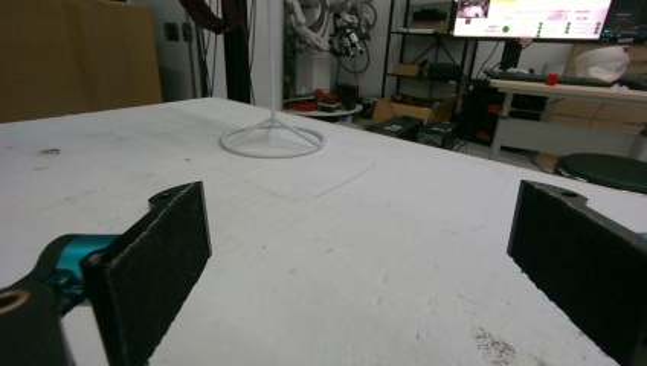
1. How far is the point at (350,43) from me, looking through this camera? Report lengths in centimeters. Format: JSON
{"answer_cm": 284.3}
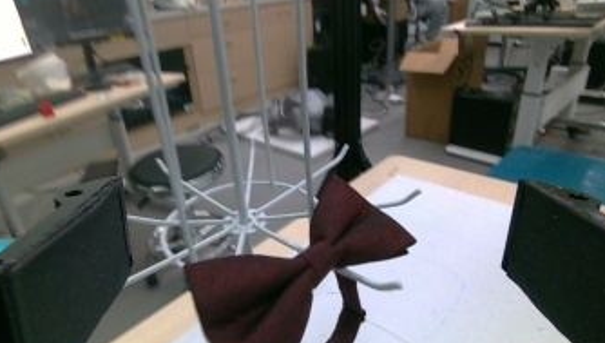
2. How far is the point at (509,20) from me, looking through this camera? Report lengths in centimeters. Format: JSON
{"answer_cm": 188.2}
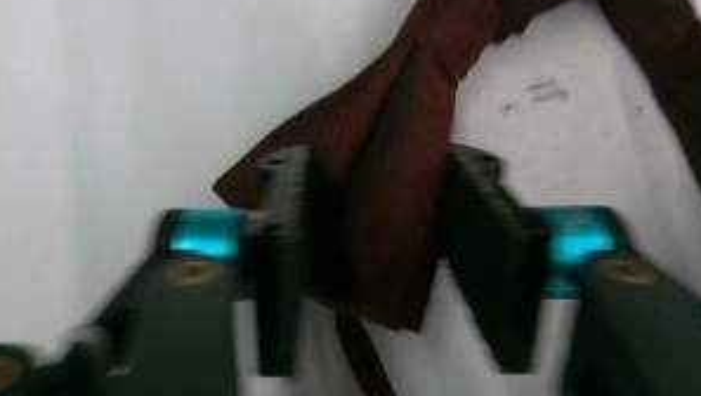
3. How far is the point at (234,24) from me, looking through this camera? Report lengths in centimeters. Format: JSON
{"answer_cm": 12.7}
